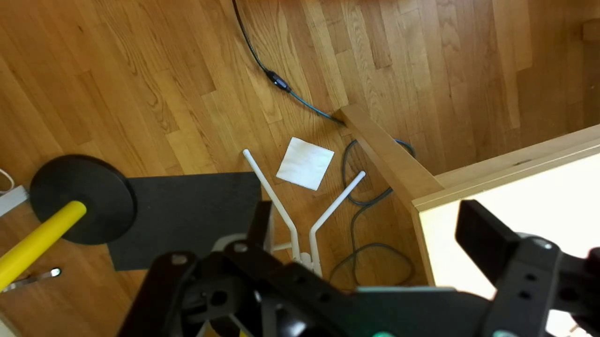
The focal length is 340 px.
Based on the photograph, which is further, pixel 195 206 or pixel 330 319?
pixel 195 206

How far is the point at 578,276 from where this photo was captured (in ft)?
0.362

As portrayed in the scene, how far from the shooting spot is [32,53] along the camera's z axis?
1.081 m

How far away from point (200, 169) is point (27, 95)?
597mm

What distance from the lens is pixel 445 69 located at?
1.181 meters

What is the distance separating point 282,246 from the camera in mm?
1312

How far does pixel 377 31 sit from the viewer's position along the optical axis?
1115 mm

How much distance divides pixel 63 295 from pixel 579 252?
1.738 m

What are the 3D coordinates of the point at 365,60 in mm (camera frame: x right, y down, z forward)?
(208, -370, 1146)

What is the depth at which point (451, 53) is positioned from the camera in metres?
1.161

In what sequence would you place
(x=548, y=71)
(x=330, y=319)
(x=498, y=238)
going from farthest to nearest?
(x=548, y=71), (x=498, y=238), (x=330, y=319)

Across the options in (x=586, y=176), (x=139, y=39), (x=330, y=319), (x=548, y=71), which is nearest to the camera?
(x=330, y=319)

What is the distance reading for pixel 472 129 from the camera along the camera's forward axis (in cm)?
127.5

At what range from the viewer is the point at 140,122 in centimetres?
117.9

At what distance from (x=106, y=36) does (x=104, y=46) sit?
3.3cm

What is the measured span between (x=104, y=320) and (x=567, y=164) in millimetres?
1741

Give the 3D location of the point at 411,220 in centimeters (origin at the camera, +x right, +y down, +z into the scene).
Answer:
(45.0, 20.6, 142.8)

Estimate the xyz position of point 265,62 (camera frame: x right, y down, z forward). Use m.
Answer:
(-0.124, -0.357, 1.132)

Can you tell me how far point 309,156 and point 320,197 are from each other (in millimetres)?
177

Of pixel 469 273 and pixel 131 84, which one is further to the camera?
pixel 131 84

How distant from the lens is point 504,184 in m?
0.477

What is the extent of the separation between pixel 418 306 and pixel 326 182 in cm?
121.5
